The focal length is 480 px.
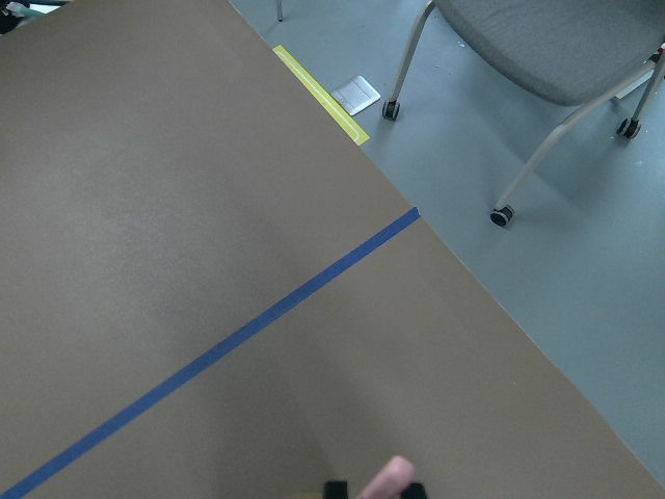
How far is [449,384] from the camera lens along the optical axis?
0.345 meters

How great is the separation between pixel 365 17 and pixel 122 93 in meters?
1.376

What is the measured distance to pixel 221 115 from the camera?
440 millimetres

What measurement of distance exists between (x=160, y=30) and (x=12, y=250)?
0.831 feet

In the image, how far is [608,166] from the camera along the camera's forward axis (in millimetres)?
1398

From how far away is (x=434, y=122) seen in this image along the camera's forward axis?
1466 mm

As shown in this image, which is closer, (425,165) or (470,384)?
(470,384)

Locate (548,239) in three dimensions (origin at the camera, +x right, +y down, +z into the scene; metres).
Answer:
(0.586, -0.023, 1.313)

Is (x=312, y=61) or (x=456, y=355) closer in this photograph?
(x=456, y=355)

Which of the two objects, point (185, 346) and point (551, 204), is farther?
point (551, 204)

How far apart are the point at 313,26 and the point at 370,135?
478mm

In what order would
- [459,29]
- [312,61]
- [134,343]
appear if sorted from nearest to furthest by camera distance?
[134,343] < [459,29] < [312,61]

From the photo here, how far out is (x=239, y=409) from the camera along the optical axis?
0.343 metres

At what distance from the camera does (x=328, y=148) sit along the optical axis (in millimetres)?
424

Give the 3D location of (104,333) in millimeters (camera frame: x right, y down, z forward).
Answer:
(-175, 65, 367)

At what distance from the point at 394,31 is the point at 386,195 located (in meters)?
1.390

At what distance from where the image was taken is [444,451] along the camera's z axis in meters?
0.329

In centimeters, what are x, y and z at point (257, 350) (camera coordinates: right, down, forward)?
(-5.7, 7.7, 35.8)

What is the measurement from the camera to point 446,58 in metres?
1.559

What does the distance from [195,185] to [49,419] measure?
209mm

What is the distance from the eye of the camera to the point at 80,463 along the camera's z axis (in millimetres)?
332

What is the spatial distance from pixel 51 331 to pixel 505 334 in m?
0.345

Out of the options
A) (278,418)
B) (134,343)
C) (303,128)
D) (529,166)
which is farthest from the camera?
(529,166)
